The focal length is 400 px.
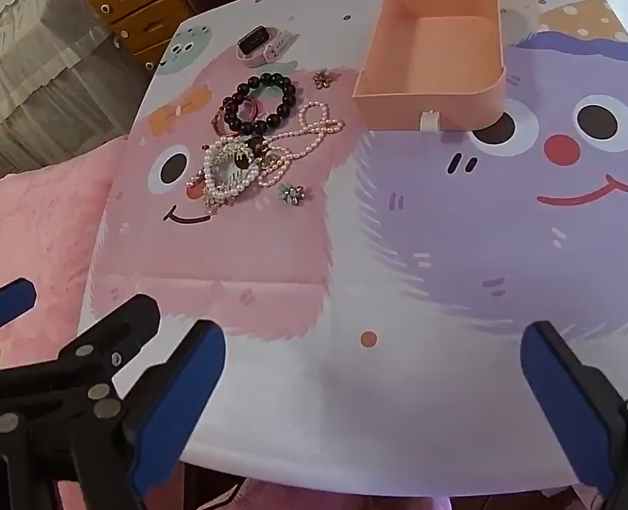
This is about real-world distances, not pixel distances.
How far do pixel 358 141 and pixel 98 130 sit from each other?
5.096 ft

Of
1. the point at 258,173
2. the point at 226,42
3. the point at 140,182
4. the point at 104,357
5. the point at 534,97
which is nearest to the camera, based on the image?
the point at 104,357

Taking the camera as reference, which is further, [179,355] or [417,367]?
[417,367]

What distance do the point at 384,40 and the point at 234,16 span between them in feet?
1.045

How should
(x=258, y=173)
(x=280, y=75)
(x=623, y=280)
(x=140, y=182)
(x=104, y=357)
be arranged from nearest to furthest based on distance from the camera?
(x=104, y=357) → (x=623, y=280) → (x=258, y=173) → (x=280, y=75) → (x=140, y=182)

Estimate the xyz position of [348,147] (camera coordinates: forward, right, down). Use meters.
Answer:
(0.369, 0.032, -0.101)

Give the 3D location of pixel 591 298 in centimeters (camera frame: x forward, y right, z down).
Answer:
(24.0, 19.9, 3.7)

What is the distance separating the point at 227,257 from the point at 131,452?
1.018 feet

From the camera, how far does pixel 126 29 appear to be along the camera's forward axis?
1102 millimetres

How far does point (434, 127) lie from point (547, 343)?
25.3 centimetres

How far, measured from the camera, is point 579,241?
257mm

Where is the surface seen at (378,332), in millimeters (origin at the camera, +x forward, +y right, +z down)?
(298, 47, 59)

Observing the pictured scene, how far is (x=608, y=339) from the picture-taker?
22.5cm

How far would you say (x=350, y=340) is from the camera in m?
0.304

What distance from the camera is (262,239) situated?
1.208 feet

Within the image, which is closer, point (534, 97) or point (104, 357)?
point (104, 357)

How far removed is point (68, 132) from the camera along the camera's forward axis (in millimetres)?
1490

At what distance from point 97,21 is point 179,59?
956mm

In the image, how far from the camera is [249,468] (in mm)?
298

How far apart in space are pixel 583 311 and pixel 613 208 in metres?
0.091

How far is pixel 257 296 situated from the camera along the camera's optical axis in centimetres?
35.0

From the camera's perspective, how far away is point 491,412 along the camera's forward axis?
24.5 cm
